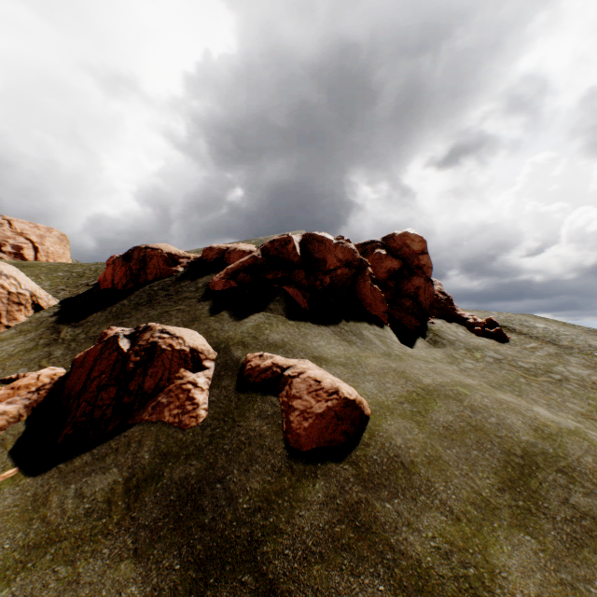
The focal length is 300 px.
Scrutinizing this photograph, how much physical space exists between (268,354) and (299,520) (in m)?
5.88

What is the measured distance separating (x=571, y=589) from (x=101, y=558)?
1034cm

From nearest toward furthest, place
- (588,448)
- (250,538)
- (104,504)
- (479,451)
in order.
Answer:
(250,538) → (104,504) → (479,451) → (588,448)

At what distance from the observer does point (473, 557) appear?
6488 mm

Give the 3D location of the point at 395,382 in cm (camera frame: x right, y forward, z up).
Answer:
(385, 1191, -337)

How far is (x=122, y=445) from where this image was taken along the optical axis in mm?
9312

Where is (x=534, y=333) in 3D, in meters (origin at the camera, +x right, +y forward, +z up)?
(34.08, 43.19, -5.06)

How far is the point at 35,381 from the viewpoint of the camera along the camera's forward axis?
1282 centimetres

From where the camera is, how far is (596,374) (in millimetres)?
19891

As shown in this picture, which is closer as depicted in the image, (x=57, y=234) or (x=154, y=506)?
(x=154, y=506)

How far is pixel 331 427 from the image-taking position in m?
8.62

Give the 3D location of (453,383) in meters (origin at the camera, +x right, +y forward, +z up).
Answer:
(6.83, 13.12, -3.75)

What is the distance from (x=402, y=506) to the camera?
7.21 meters

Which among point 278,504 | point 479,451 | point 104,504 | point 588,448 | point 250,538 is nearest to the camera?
point 250,538

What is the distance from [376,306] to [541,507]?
505 inches

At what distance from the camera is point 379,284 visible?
2664cm

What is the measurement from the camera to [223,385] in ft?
35.9

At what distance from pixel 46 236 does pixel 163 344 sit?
50887 mm

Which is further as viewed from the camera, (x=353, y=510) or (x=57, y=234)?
(x=57, y=234)

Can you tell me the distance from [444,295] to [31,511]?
30.8 m

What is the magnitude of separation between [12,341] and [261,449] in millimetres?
17312

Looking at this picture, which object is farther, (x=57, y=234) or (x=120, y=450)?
(x=57, y=234)

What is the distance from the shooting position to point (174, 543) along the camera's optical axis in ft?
22.3
